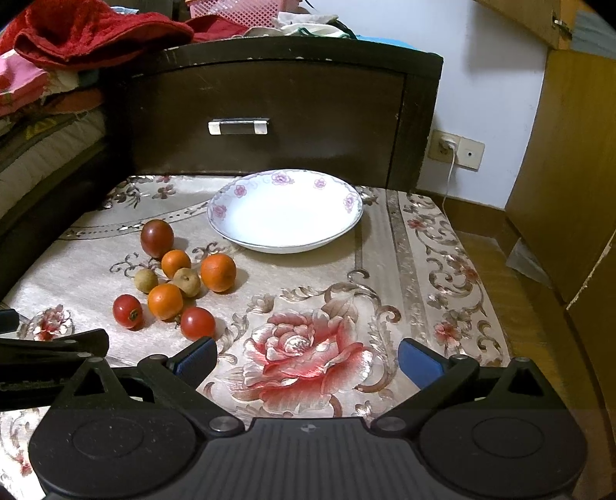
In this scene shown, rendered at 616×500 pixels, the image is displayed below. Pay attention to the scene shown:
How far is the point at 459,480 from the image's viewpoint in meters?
0.035

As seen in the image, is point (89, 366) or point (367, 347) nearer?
point (89, 366)

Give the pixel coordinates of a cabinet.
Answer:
(578, 162)

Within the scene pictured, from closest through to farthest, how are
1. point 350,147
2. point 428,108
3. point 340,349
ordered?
point 340,349, point 428,108, point 350,147

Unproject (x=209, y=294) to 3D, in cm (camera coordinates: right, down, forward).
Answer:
(-9.5, 2.1, 25.6)

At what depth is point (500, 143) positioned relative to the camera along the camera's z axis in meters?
0.642

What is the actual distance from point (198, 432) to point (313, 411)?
0.456 feet

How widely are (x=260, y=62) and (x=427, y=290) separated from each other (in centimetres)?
35.1

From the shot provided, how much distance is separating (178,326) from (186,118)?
324 mm

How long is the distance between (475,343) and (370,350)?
0.097m

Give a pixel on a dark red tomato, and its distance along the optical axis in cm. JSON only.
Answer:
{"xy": [157, 237], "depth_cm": 27.0}

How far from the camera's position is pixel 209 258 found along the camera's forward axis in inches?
9.72

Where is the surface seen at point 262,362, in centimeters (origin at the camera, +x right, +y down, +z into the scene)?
(-3.6, 6.9, 20.5)

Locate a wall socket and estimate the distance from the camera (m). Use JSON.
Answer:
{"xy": [456, 150], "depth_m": 0.688}

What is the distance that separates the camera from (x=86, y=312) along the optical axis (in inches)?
8.72

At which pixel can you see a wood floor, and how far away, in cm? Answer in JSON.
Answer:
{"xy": [512, 292], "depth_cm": 65.6}

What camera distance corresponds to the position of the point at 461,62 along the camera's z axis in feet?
1.706

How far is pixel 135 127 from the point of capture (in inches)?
14.70

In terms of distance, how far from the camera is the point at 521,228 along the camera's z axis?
666mm

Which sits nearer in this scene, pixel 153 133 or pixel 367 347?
pixel 367 347

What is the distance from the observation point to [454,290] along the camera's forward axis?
263 millimetres

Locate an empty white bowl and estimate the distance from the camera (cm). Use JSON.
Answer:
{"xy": [285, 210], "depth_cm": 35.2}
